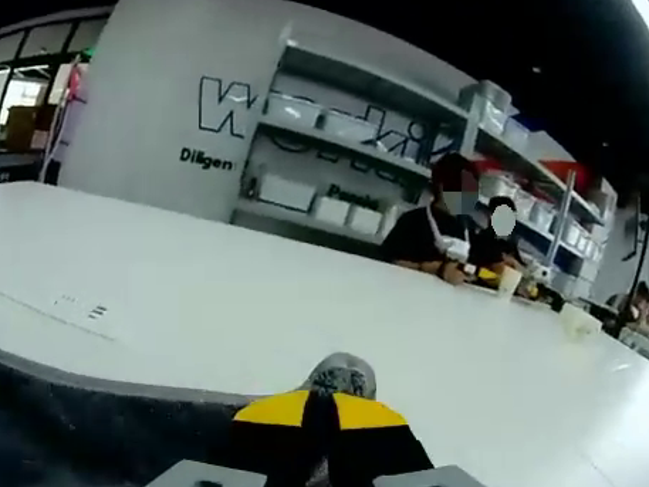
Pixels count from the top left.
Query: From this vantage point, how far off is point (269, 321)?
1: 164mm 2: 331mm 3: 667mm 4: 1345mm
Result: 2
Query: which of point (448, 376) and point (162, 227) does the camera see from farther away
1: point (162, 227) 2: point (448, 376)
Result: 1
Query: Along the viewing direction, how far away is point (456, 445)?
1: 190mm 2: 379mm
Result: 1
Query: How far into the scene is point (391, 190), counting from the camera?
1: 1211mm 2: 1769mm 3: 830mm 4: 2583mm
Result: 4
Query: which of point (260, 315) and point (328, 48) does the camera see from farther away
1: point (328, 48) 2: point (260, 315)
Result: 1
